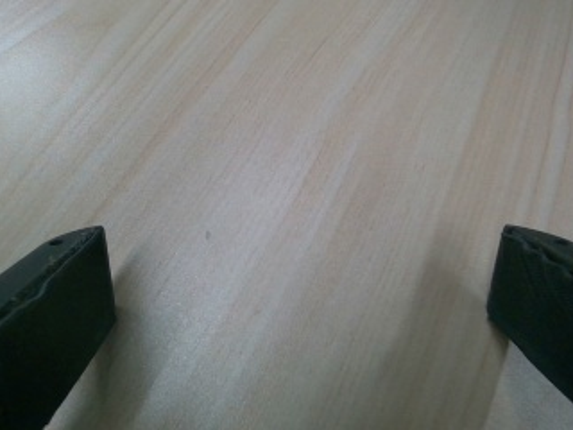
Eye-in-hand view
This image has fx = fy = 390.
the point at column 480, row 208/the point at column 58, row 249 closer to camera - the point at column 58, row 249
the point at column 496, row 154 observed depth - 123 mm
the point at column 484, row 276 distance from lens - 105 mm
